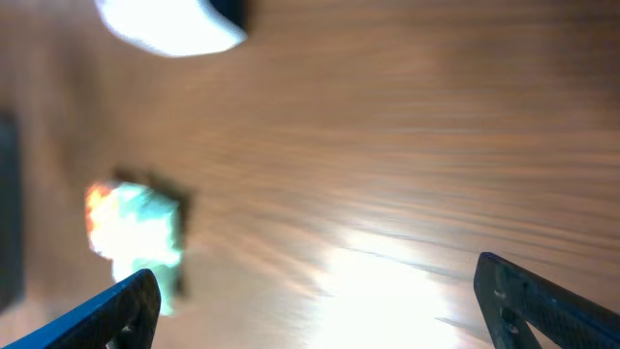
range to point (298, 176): 237 mm
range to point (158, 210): 297 mm
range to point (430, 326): 199 mm
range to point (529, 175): 164 mm
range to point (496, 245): 176 mm
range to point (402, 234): 202 mm
